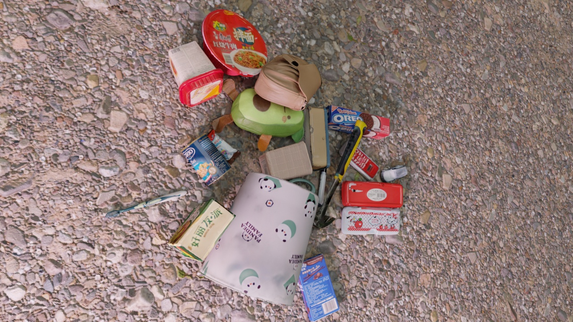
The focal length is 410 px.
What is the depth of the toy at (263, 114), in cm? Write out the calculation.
Edges: (222, 89), (303, 124)
Physical size ≈ 23.2 cm
Size in pixels = √((303 − 222)² + (124 − 89)²) = 88 px
Distance from the camera = focal length × physical size ÷ size in pixels = 410 × 23.2 ÷ 88 = 108.1 cm
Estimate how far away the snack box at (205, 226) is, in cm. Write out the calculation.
Edges: (220, 204), (183, 254)
Physical size ≈ 13.8 cm
Size in pixels = √((220 − 183)² + (254 − 204)²) = 62 px
Distance from the camera = focal length × physical size ÷ size in pixels = 410 × 13.8 ÷ 62 = 91.3 cm
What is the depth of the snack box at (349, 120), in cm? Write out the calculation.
Edges: (327, 115), (390, 129)
Physical size ≈ 19.1 cm
Size in pixels = √((390 − 327)² + (129 − 115)²) = 65 px
Distance from the camera = focal length × physical size ÷ size in pixels = 410 × 19.1 ÷ 65 = 120.5 cm
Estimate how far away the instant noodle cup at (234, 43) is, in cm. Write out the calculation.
Edges: (232, 11), (232, 75)
Physical size ≈ 16.9 cm
Size in pixels = 75 − 11 = 64 px
Distance from the camera = focal length × physical size ÷ size in pixels = 410 × 16.9 ÷ 64 = 108.3 cm
